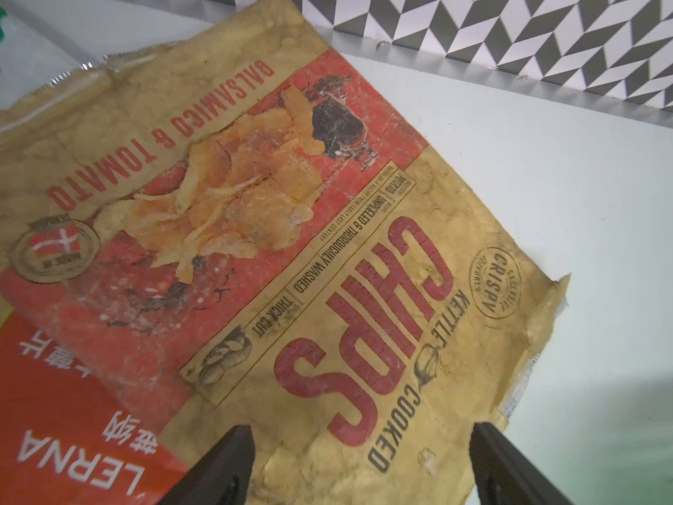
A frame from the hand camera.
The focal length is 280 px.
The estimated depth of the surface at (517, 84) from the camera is 27.2 centimeters.
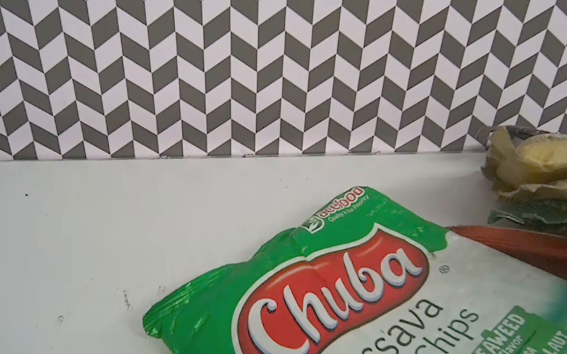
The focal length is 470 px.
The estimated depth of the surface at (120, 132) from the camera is 48.1 centimeters.
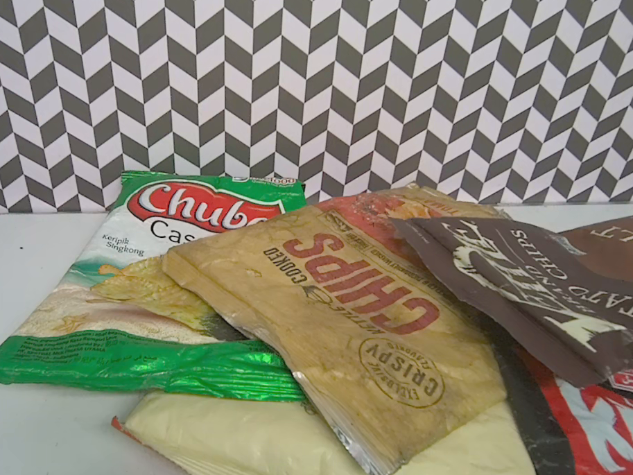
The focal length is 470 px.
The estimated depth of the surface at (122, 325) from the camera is 28.9 centimeters.
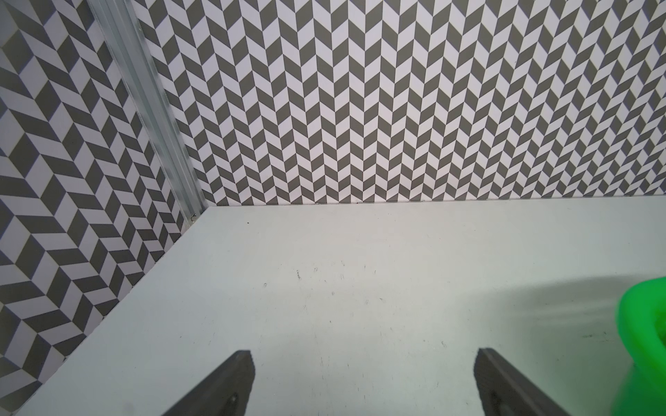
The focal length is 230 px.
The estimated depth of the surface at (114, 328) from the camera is 24.8 centimeters.
